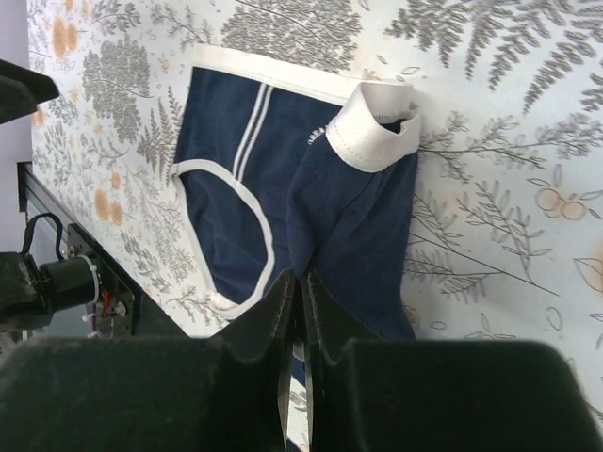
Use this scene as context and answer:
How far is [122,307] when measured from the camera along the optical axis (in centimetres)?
45.1

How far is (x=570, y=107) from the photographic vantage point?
15.1 centimetres

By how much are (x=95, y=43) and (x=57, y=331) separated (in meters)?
0.51

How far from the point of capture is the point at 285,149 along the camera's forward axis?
246 millimetres

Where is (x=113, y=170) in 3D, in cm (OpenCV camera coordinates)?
(-21.6, -6.8, 42.3)

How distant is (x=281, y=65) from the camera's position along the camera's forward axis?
9.47 inches

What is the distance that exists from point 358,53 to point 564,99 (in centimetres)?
10.5

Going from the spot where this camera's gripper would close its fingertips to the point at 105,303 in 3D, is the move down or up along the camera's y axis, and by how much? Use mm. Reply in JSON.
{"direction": "down", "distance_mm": 77}

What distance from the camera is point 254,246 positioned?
0.904 feet

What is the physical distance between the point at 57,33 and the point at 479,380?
60.2cm

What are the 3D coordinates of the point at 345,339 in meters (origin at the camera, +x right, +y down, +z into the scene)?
(0.009, 0.024, 0.080)

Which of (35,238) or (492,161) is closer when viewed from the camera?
(492,161)

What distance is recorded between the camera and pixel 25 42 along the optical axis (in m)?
0.56

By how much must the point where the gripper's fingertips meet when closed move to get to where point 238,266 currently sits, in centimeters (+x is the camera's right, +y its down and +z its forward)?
(-4.8, 1.0, 14.3)

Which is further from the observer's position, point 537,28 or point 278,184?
point 278,184

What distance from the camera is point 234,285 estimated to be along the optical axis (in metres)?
0.30

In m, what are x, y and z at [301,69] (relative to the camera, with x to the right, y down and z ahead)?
(-0.001, -0.102, 0.233)

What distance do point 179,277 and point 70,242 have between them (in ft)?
0.91

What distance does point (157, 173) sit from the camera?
36.1 cm

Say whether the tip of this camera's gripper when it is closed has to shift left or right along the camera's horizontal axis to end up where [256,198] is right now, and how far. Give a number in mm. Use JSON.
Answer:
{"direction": "left", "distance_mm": 31}

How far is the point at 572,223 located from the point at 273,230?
172 mm

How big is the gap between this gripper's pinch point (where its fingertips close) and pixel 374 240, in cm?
4.2

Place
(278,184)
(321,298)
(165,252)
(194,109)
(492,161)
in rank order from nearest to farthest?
(321,298) → (492,161) → (278,184) → (194,109) → (165,252)

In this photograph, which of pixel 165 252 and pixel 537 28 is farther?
pixel 165 252

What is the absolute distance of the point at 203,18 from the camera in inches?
11.23

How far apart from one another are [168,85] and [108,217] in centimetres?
20.2

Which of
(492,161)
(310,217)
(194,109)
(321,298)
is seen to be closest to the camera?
(321,298)
